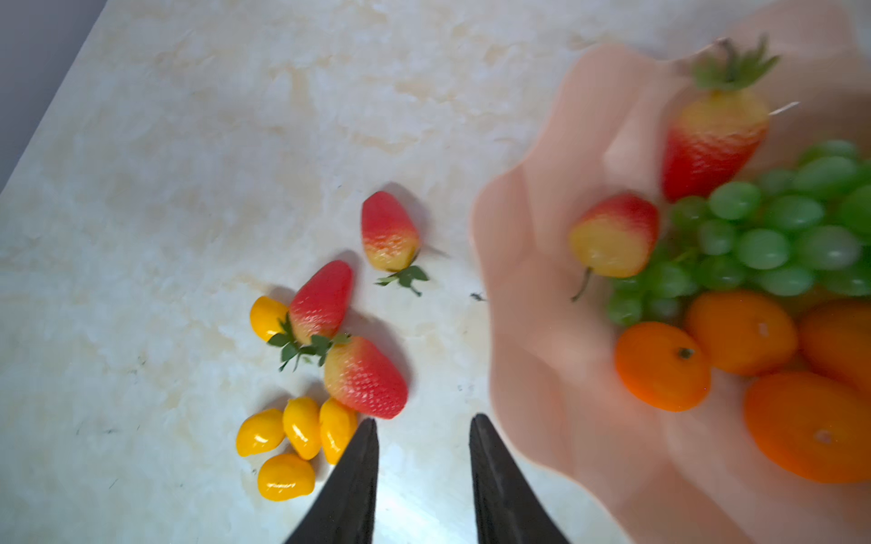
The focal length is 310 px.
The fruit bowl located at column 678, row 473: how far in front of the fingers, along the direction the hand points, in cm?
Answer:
Still 3.1 cm.
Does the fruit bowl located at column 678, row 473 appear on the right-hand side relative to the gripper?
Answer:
yes
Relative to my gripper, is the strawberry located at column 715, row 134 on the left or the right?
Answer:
I'd say right.
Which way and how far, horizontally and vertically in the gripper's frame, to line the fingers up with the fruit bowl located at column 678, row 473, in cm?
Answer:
The gripper should go 12.7 cm right and 6.9 cm down.
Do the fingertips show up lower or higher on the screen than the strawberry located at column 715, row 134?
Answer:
In the photo, the fingertips appear lower than the strawberry located at column 715, row 134.
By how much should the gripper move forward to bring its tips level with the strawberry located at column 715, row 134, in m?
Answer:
0.105 m or so.
